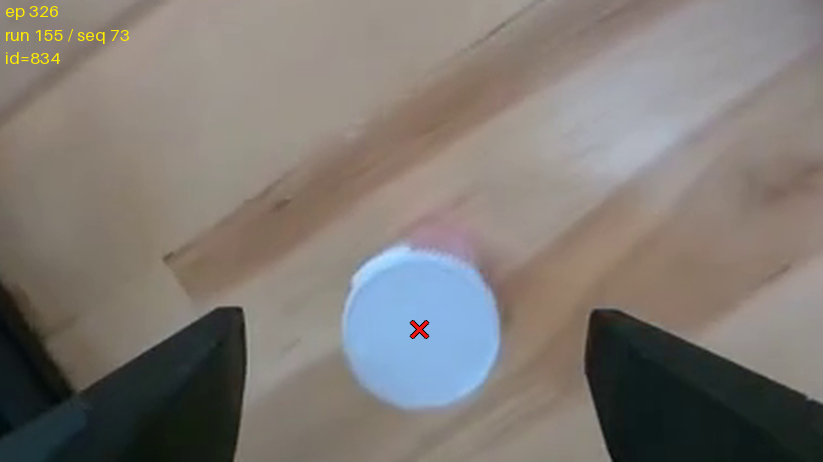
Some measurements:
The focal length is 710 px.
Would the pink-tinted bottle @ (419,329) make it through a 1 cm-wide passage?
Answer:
no
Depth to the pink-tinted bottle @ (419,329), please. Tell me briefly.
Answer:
11.9 cm from the camera.
